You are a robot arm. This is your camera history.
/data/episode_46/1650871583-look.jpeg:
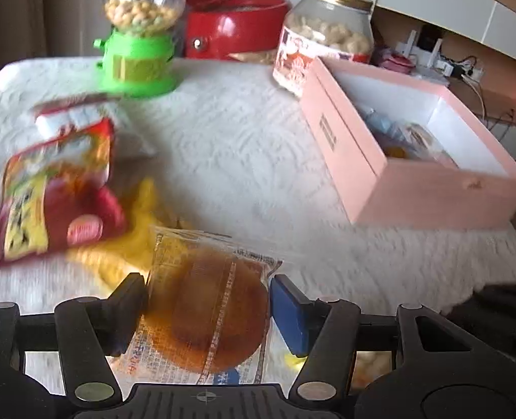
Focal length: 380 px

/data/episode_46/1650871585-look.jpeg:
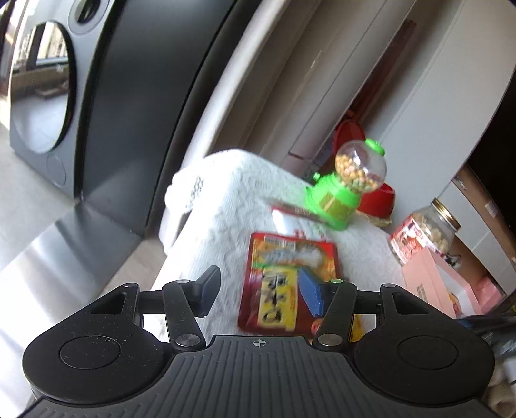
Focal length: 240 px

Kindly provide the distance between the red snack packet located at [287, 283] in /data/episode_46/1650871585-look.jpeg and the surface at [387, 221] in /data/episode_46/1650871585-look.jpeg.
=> roughly 657mm
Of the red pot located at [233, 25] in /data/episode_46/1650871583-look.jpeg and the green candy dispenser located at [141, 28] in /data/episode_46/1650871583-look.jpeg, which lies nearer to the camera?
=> the green candy dispenser
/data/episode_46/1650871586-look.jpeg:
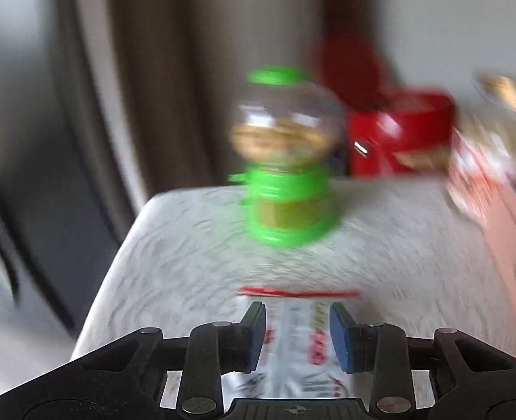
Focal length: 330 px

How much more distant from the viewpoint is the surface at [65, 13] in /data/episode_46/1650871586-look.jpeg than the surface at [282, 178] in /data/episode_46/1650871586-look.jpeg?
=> roughly 137mm
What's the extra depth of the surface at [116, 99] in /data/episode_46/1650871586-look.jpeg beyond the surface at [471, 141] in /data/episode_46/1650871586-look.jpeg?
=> roughly 217mm
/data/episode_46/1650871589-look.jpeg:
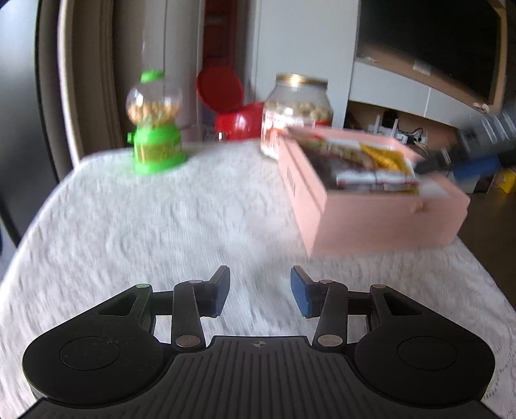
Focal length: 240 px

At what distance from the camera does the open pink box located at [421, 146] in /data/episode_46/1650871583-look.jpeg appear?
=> roughly 414mm
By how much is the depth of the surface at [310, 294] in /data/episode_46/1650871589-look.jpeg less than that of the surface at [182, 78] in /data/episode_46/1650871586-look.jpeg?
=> 493mm
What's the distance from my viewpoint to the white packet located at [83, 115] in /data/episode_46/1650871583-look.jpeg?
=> roughly 298mm
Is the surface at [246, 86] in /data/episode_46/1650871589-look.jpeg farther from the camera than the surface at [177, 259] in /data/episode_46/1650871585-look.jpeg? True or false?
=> true
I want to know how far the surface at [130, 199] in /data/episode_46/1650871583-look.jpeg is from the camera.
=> roughly 239mm
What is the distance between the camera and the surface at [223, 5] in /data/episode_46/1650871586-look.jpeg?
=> roughly 594mm
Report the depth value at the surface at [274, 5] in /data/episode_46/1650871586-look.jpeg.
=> roughly 591mm
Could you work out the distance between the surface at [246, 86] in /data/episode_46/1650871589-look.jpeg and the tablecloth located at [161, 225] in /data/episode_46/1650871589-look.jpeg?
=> roughly 883mm
